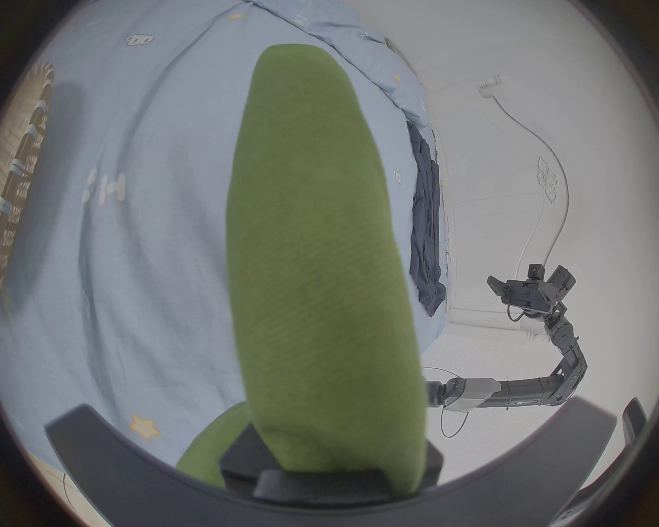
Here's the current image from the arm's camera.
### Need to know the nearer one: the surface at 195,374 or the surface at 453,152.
surface at 195,374

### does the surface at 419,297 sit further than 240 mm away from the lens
yes

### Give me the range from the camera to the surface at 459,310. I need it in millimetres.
748

